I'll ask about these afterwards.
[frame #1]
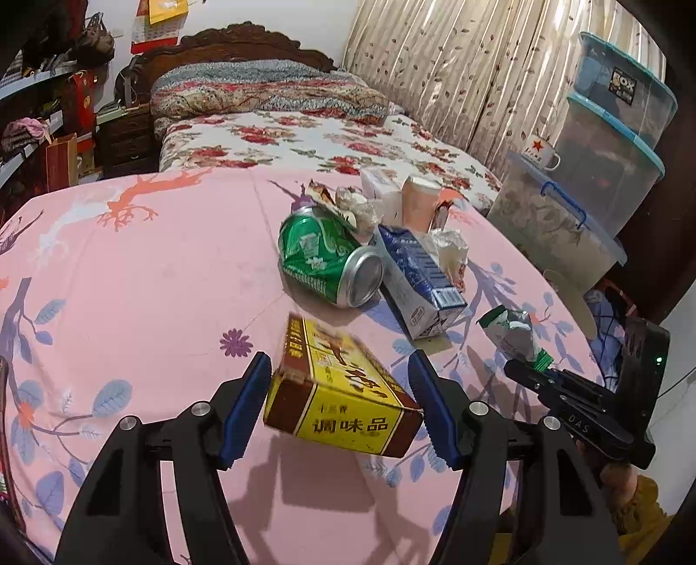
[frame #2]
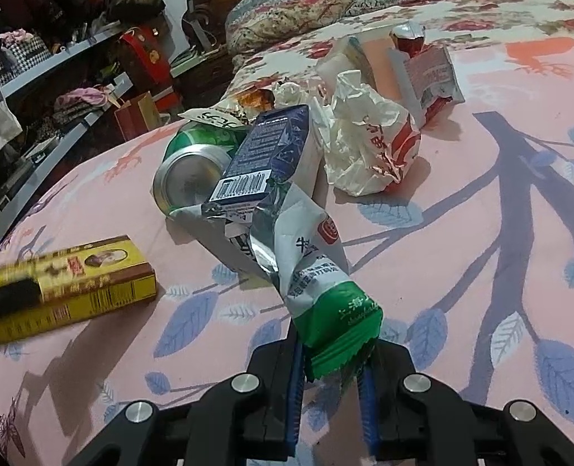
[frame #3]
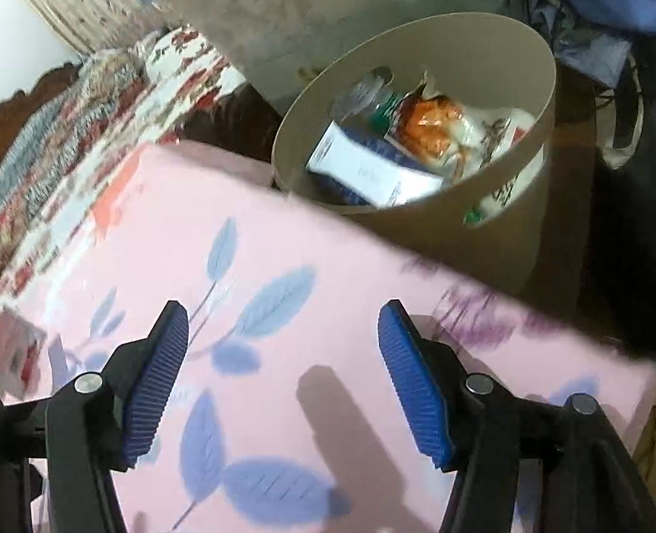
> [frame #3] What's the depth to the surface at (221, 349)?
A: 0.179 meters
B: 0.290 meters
A: 0.179 meters
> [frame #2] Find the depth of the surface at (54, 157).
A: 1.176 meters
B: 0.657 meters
A: 1.176 meters
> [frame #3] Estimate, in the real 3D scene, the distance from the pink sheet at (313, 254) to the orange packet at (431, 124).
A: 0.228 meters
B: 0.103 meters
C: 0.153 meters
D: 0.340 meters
C: 0.153 meters
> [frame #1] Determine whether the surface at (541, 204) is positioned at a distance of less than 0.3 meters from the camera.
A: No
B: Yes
A: No
